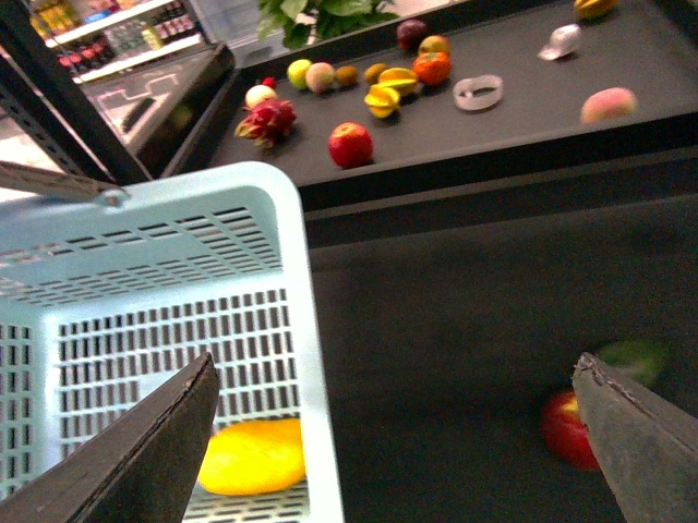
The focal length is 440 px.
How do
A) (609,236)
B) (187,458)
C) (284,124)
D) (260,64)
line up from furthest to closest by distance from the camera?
(260,64)
(284,124)
(609,236)
(187,458)

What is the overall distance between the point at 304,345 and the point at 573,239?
51.9 cm

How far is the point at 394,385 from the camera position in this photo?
56.6 cm

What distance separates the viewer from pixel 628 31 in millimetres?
956

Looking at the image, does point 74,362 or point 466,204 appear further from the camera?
point 466,204

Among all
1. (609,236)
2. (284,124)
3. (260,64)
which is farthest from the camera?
(260,64)

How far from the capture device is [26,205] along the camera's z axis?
0.305 m

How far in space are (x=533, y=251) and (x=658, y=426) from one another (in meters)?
0.607

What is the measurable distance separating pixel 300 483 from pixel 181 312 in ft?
0.713

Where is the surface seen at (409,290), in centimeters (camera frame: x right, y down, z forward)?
(9.1, 3.6, 66.1)

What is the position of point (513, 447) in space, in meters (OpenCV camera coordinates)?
(0.179, 0.198, 0.473)

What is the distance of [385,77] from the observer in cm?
106.1

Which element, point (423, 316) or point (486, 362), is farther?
point (423, 316)

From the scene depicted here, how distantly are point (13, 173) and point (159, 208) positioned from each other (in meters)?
0.084

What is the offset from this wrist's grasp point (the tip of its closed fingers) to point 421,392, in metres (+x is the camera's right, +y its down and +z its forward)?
(0.083, 0.137, 0.448)

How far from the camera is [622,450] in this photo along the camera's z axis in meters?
0.082

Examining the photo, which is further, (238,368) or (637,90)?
(637,90)

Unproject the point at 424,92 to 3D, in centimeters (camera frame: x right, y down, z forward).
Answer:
(18.4, -42.8, 105.7)

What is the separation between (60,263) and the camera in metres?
0.369

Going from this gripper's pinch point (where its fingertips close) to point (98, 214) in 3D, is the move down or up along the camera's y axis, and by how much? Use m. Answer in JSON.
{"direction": "up", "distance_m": 0.059}

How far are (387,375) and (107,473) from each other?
534 mm

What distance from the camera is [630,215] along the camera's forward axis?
62.5 cm

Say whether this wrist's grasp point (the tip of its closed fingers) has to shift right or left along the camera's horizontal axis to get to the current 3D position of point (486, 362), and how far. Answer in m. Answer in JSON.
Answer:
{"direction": "right", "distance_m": 0.166}

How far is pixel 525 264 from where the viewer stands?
2.061 feet

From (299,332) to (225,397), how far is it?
23.1 centimetres

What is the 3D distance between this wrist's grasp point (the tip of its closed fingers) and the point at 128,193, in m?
0.259

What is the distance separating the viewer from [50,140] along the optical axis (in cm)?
67.9
